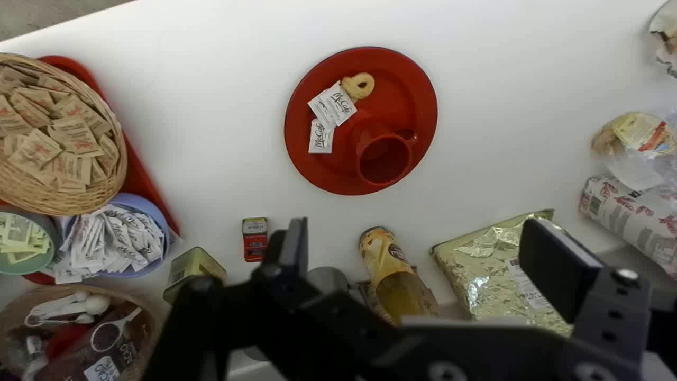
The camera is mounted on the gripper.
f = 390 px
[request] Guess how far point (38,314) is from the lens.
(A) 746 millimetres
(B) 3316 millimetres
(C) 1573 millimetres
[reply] (A)
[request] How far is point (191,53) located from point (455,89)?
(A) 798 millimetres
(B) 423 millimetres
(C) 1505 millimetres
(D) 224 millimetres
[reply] (B)
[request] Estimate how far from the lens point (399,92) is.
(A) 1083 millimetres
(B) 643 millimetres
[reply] (B)
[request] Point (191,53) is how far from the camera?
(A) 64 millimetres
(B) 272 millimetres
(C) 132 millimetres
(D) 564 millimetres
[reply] (D)
